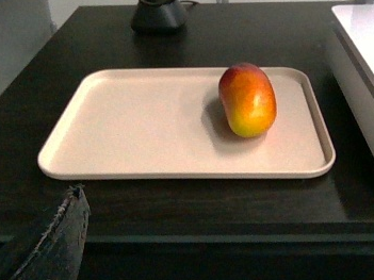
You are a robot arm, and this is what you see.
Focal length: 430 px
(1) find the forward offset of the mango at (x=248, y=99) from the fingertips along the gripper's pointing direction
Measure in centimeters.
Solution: ~31.4 centimeters.
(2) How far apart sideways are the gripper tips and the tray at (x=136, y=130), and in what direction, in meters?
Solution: 0.104 meters left.
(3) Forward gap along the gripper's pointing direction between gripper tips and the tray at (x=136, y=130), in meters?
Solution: ~0.331 meters.
